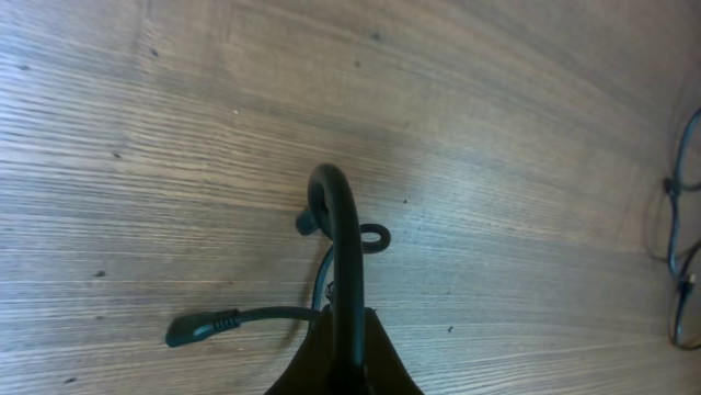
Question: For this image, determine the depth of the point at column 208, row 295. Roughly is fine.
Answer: About 20 centimeters.

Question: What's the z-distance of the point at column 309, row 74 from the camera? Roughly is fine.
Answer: The camera is 21 centimeters from the point at column 309, row 74.

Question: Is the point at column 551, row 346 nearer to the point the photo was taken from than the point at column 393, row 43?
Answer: No

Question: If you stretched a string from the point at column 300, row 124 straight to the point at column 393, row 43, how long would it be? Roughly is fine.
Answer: Just about 8 centimeters.

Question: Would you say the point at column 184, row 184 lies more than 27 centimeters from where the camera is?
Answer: No

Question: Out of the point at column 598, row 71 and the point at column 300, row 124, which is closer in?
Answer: The point at column 300, row 124, I think.

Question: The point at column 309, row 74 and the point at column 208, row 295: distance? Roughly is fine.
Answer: roughly 14 centimeters

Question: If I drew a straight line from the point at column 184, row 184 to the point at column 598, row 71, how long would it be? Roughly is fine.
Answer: Roughly 37 centimeters.

